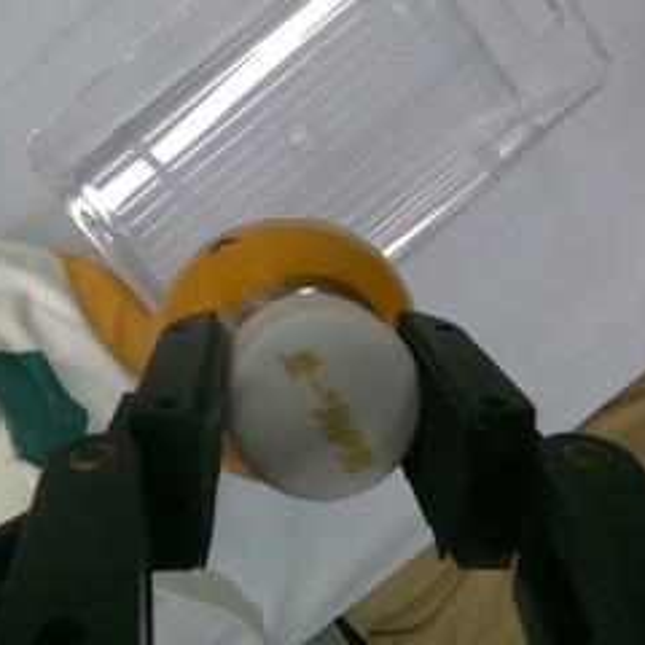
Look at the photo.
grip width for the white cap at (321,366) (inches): 1.1
